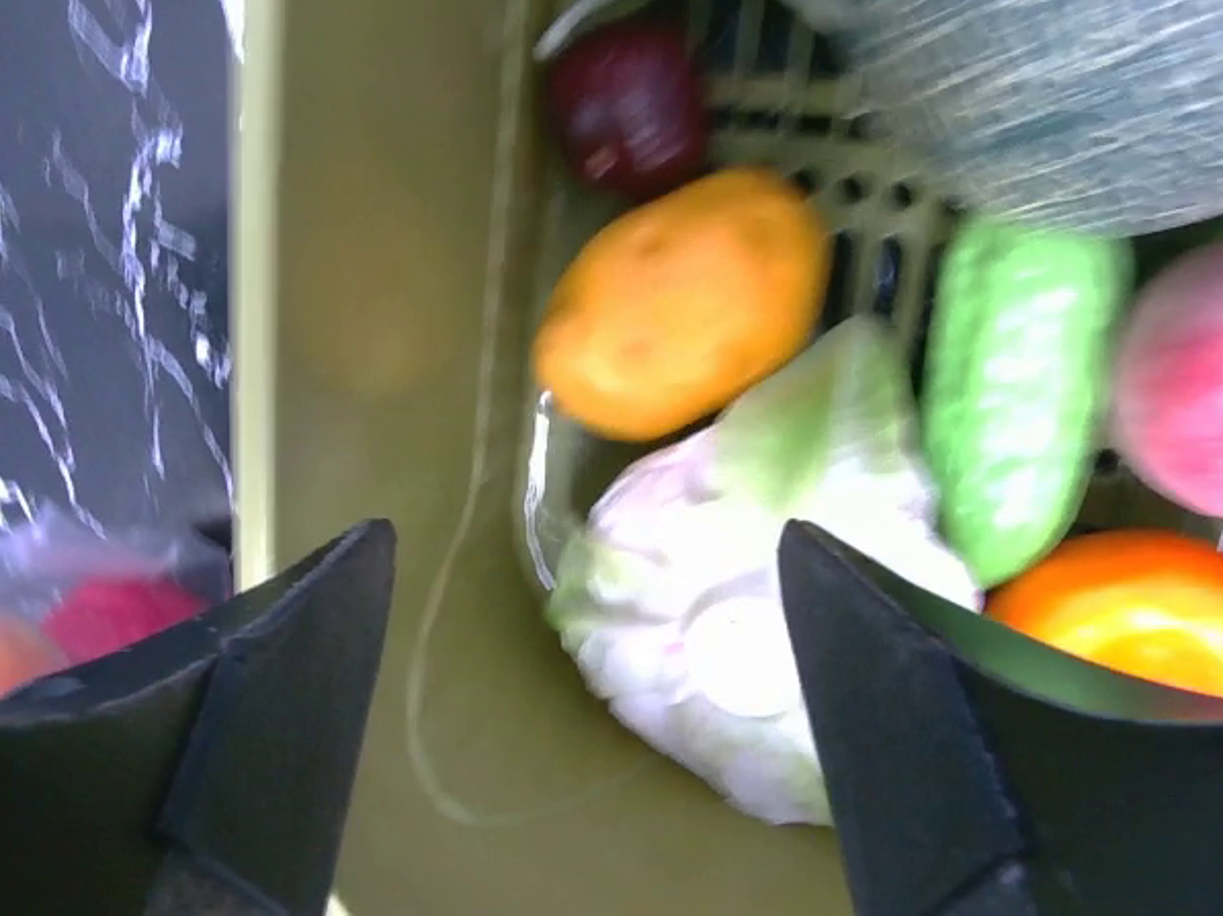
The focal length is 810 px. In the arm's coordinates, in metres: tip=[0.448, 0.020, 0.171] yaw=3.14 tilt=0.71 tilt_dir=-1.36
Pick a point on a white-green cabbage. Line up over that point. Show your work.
White-green cabbage: at (664, 603)
Going straight down, the gripper lands at: (643, 446)
Error right in the image ≈ 0.008 m
Error up in the image ≈ -0.040 m
Image right, in the arm's axes = (cos(yaw), sin(yaw)) = (cos(3.14), sin(3.14)) = (-1.000, 0.002)
Image up, in the arm's axes = (-sin(yaw), cos(yaw)) = (-0.002, -1.000)
Move = error right · image right + error up · image up = 0.008 · (-1.000, 0.002) + (-0.040) · (-0.002, -1.000) = (-0.008, 0.040) m
Target = tip + move = (0.448, 0.020) + (-0.008, 0.040) = (0.440, 0.060) m
Length of the move = √((-0.008)² + 0.040²) = 0.041 m
Lined up before the move (within 0.02 m)? 0.041 ≥ 0.02, so no
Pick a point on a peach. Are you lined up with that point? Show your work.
Peach: at (1174, 414)
Going straight down, the gripper lands at: (643, 446)
Error right in the image ≈ 0.131 m
Error up in the image ≈ 0.014 m
Image right, in the arm's axes = (cos(yaw), sin(yaw)) = (cos(3.14), sin(3.14)) = (-1.000, 0.002)
Image up, in the arm's axes = (-sin(yaw), cos(yaw)) = (-0.002, -1.000)
Move = error right · image right + error up · image up = 0.131 · (-1.000, 0.002) + 0.014 · (-0.002, -1.000) = (-0.131, -0.014) m
Target = tip + move = (0.448, 0.020) + (-0.131, -0.014) = (0.317, 0.006) m
Length of the move = √((-0.131)² + (-0.014)²) = 0.132 m
Lined up (within 0.02 m)? 0.132 ≥ 0.02, so no
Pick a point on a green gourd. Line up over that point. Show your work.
Green gourd: at (1029, 302)
Going straight down, the gripper lands at: (643, 446)
Error right in the image ≈ 0.102 m
Error up in the image ≈ 0.040 m
Image right, in the arm's axes = (cos(yaw), sin(yaw)) = (cos(3.14), sin(3.14)) = (-1.000, 0.002)
Image up, in the arm's axes = (-sin(yaw), cos(yaw)) = (-0.002, -1.000)
Move = error right · image right + error up · image up = 0.102 · (-1.000, 0.002) + 0.040 · (-0.002, -1.000) = (-0.102, -0.040) m
Target = tip + move = (0.448, 0.020) + (-0.102, -0.040) = (0.346, -0.020) m
Length of the move = √((-0.102)² + (-0.040)²) = 0.110 m
Lined up before the move (within 0.02 m)? 0.110 ≥ 0.02, so no
